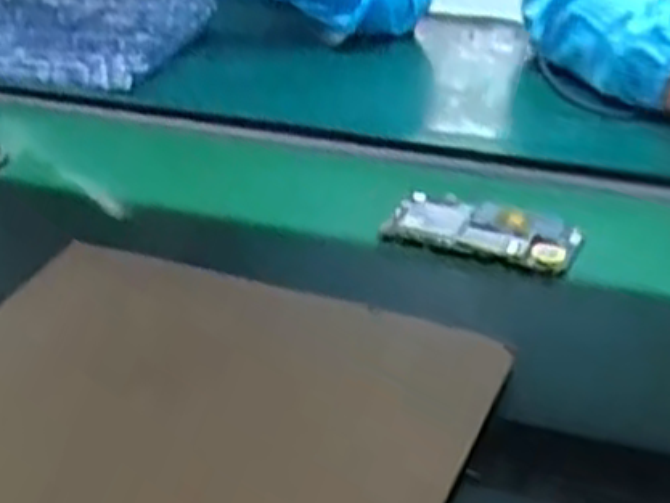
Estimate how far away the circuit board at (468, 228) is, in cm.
74.6
